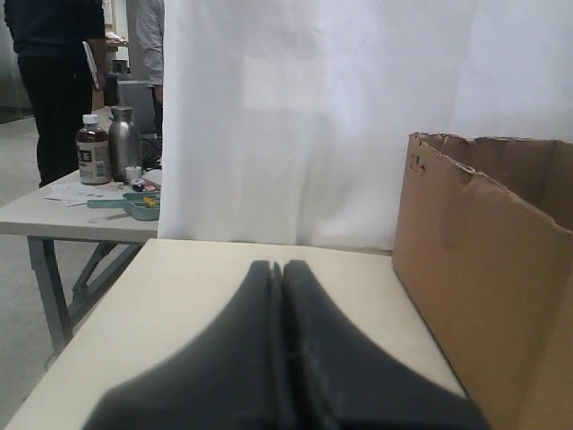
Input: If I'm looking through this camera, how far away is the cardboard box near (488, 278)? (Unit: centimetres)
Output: Maybe 39.7 centimetres.
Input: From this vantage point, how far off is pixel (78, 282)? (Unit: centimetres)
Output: Pixel (78, 282) sits about 102.3 centimetres away.
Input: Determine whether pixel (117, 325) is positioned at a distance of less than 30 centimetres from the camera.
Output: no
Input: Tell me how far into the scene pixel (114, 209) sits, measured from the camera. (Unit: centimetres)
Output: Around 86.9 centimetres.
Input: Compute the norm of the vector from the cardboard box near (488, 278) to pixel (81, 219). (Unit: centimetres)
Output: Looks like 69.1 centimetres.
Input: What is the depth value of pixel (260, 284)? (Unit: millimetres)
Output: Approximately 99 millimetres.
